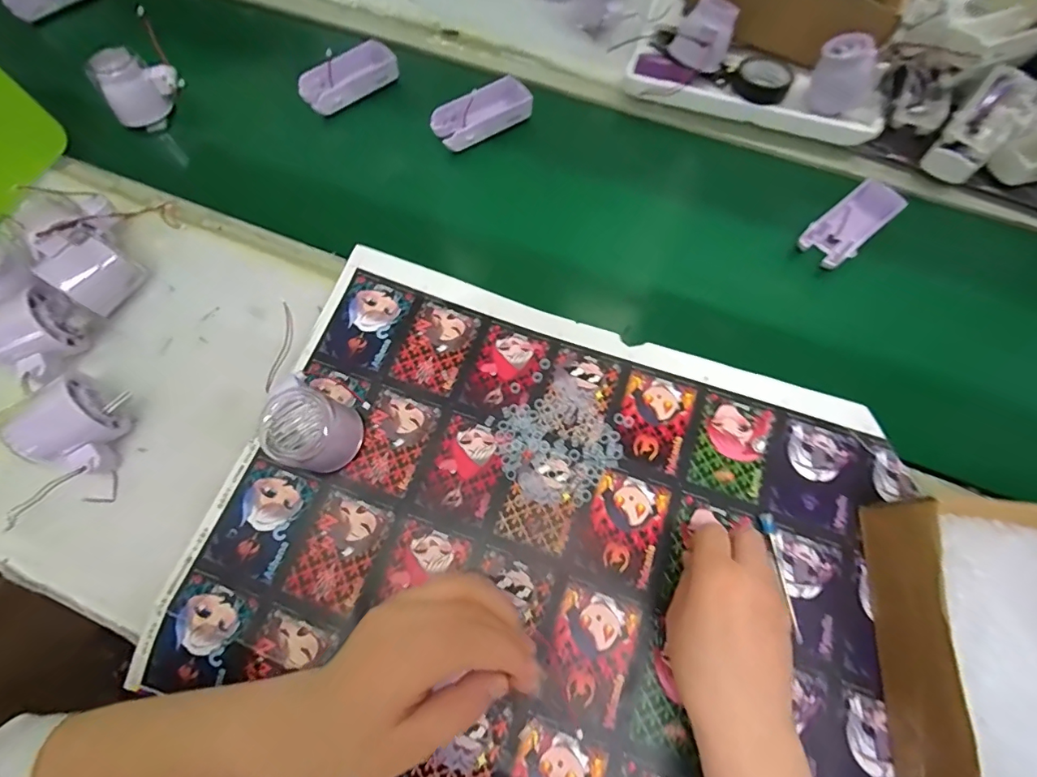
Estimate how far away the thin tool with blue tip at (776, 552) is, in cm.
35.2
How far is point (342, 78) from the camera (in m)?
0.546
